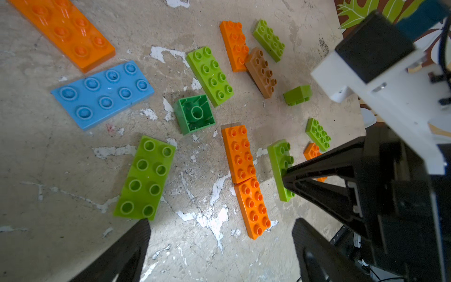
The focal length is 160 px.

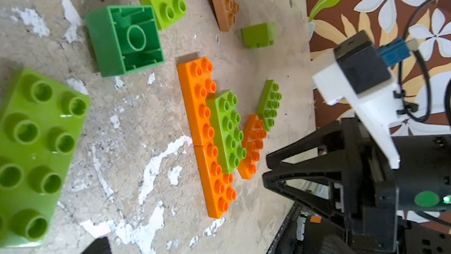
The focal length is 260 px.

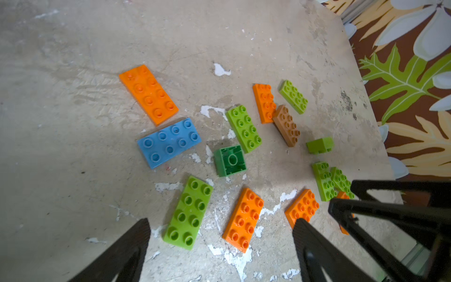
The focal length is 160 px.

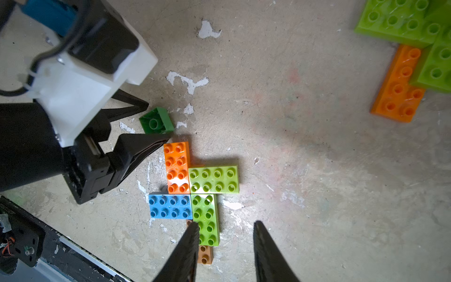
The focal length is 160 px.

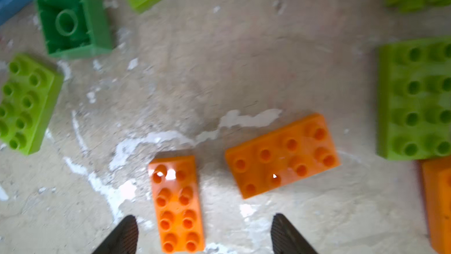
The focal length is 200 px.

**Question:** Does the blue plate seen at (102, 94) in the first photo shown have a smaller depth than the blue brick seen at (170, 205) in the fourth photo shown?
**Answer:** yes

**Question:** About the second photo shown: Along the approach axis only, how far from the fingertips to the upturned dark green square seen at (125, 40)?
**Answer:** 75 millimetres

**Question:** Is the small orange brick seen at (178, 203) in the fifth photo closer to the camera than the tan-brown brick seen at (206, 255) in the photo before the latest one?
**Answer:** yes

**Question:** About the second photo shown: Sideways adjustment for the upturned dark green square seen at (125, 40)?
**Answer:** 49 millimetres to the left

